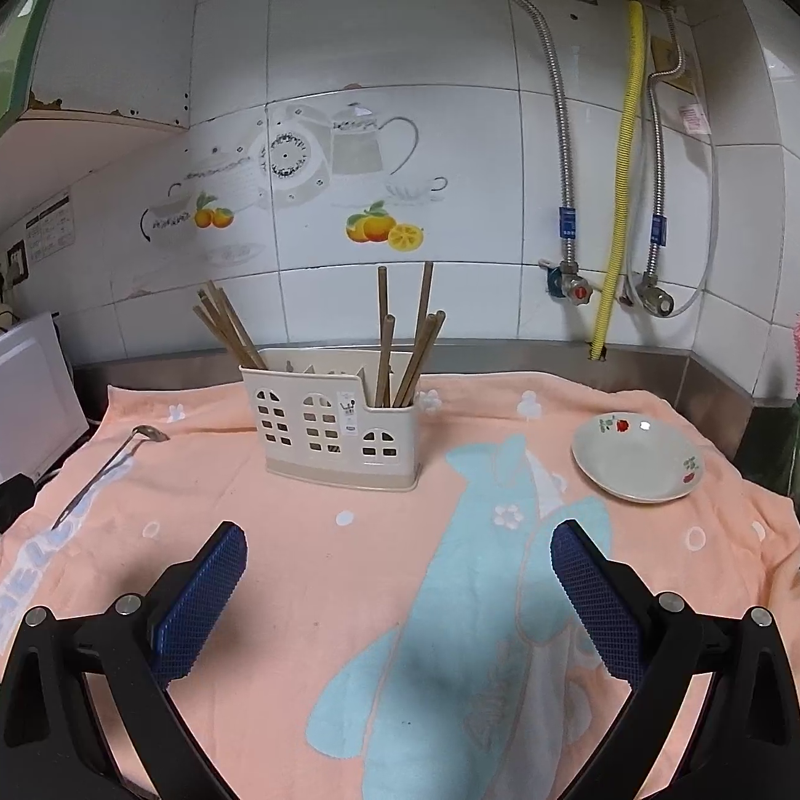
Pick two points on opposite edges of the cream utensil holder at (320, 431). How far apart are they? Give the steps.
Real size ≈ 15.6 cm
Edges: (329, 349), (329, 484)
Size in the image = 484 − 349 = 135 px
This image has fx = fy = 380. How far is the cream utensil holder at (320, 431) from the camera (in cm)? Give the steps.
Depth = focal length × real size / size in the image = 380 × 15.6 / 135 = 43.9 cm
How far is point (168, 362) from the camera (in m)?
0.529
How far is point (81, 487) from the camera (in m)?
0.401
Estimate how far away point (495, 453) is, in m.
0.477
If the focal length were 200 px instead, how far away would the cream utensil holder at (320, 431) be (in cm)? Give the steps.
Depth = focal length × real size / size in the image = 200 × 15.6 / 135 = 23.1 cm
